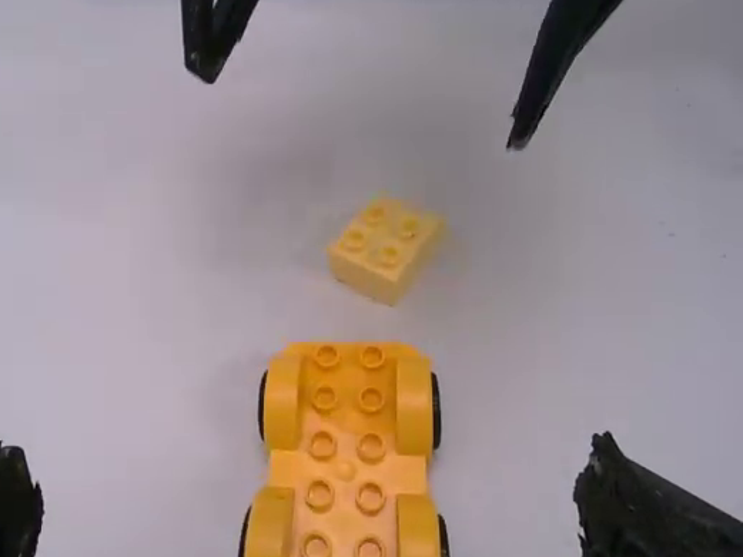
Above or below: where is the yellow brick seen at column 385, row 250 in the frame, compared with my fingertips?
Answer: above
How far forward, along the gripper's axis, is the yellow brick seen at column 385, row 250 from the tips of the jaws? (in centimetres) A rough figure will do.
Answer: 14
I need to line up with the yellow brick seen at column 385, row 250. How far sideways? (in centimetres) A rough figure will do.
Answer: 3 to the right
